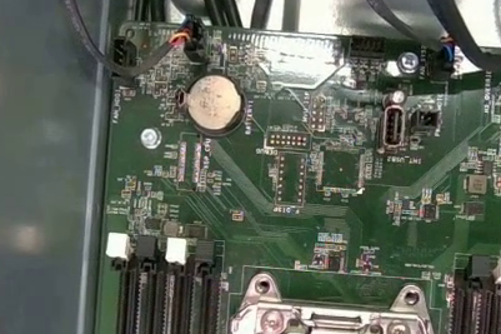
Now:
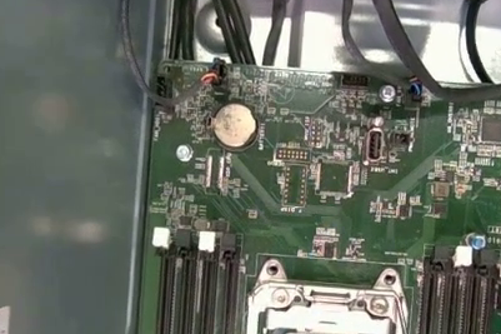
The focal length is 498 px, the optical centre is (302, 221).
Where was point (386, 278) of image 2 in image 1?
[407, 296]
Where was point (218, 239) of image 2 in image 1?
[191, 248]
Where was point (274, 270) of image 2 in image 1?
[264, 287]
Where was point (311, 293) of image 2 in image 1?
[312, 316]
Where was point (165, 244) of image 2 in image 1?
[123, 254]
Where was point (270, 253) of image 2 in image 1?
[259, 265]
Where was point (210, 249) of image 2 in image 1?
[181, 260]
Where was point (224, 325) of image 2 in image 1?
out of view
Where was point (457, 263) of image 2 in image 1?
out of view
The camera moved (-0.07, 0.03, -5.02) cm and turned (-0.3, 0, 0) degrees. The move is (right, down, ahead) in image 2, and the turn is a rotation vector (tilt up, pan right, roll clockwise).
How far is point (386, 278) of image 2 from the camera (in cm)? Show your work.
In image 1: (407, 296)
Lens distortion: small
Without the rotation = (407, 296) rotated by (0.3, 0, 0) degrees = (407, 293)
Parallax in x = 407 - 386 = 21 px
Pixels from centre = 407 - 302 = 105 px
Depth = (focal length * move right - pixels from centre * move ahead) / parallax = (498 * (-0.07) - 105 * (-5.02)) / 21 = (-34.86 - (-527.1)) / 21 = 492.24 / 21 = 23.4 cm
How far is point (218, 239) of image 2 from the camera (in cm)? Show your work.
In image 1: (191, 248)
Lens distortion: small
Without the rotation = (191, 248) rotated by (0.3, 0, 0) degrees = (191, 245)
Parallax in x = 191 - 218 = -27 px
Pixels from centre = 191 - 302 = -111 px
Depth = (focal length * move right - pixels from centre * move ahead) / parallax = (498 * (-0.07) - (-111) * (-5.02)) / (-27) = (-34.86 - 557.22) / (-27) = -592.08 / (-27) = 21.9 cm
